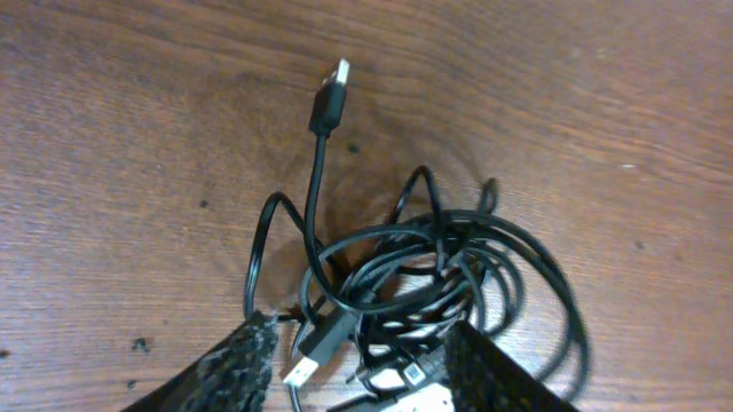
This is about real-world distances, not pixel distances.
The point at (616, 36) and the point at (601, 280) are 14.3 cm apart.
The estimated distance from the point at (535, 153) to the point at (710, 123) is 13.4 cm.
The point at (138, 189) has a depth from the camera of 14.4 cm.
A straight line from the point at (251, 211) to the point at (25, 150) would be 8.0 cm long.
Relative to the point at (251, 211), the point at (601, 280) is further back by 7.3 cm.
